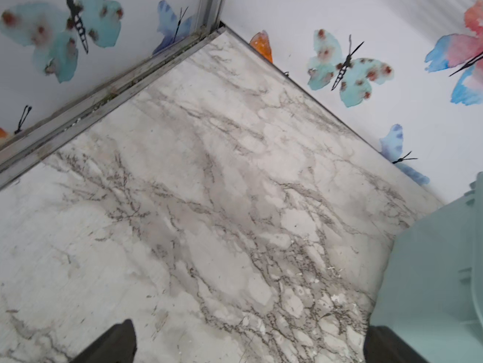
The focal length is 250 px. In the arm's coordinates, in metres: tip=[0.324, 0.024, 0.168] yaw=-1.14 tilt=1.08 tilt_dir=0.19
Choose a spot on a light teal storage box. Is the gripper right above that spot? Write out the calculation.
Light teal storage box: pixel (438, 306)
Spot straight below the gripper: (177, 352)
Gap right in the picture: about 0.207 m
Gap up in the picture: about 0.032 m
Picture right, in the arm's axes = (cos(yaw), sin(yaw)) = (cos(-1.14), sin(-1.14)) = (0.418, -0.909)
Picture up, in the arm's axes = (-sin(yaw), cos(yaw)) = (0.909, 0.418)
Move = gap right * picture right + gap up * picture up = 0.207 * (0.418, -0.909) + 0.032 * (0.909, 0.418) = (0.116, -0.175) m
New position = tip + move = (0.324, 0.024) + (0.116, -0.175) = (0.440, -0.151) m
Distance to move = sqrt(0.116^2 + (-0.175)^2) = 0.210 m
Lined up (within 0.02 m)? 0.210 >= 0.02, so no
